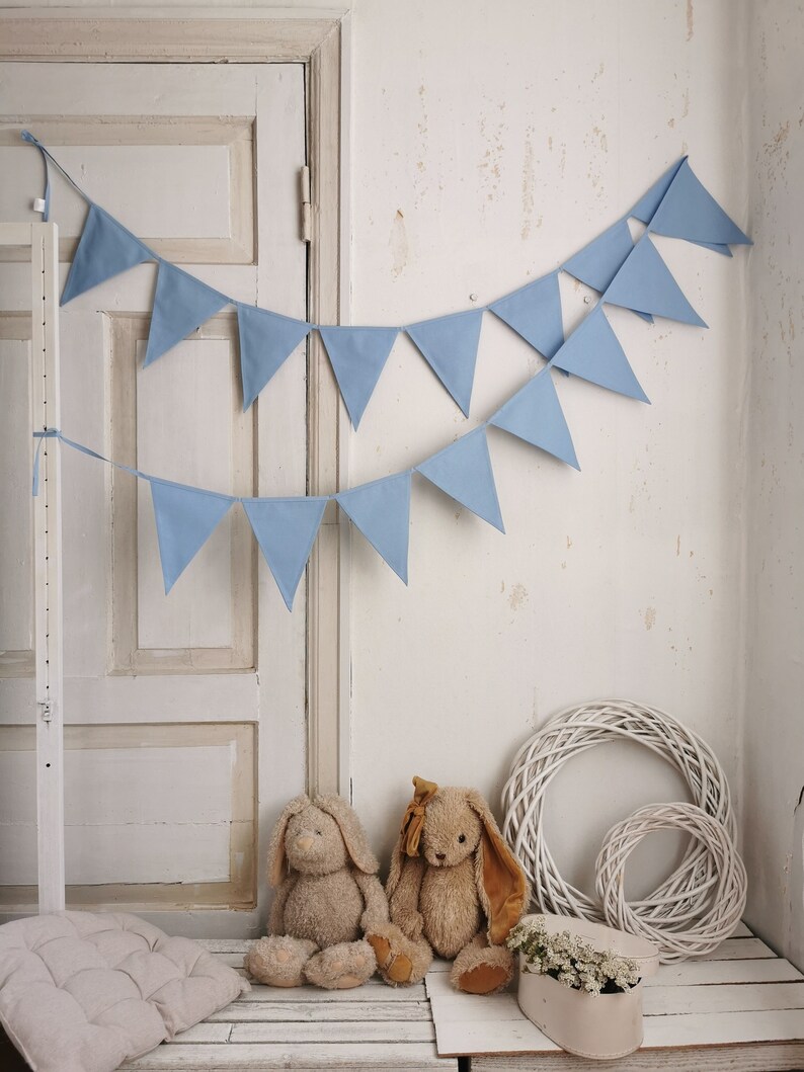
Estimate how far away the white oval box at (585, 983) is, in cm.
135.7
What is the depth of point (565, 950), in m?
1.38
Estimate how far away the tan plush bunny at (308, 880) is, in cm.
163.3
